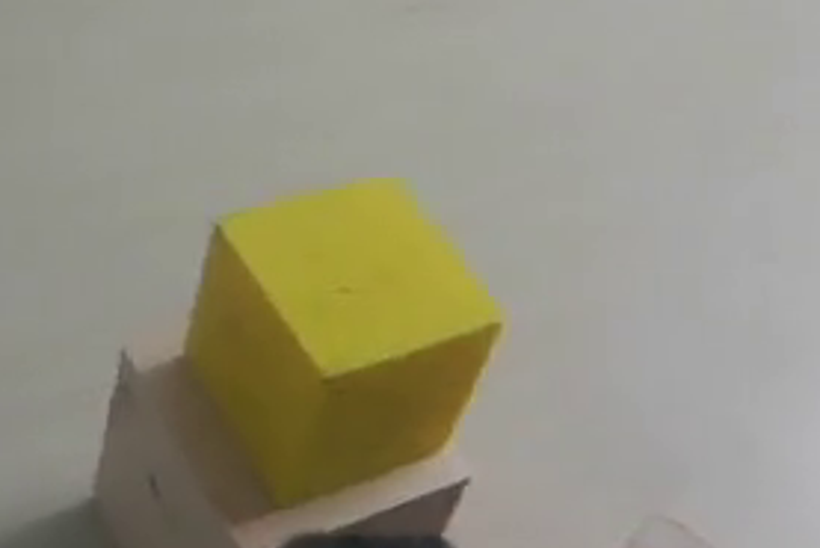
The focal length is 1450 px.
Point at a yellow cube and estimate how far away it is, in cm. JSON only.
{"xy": [341, 336], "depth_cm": 37.0}
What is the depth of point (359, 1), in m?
0.728
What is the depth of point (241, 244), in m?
0.382
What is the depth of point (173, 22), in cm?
67.9
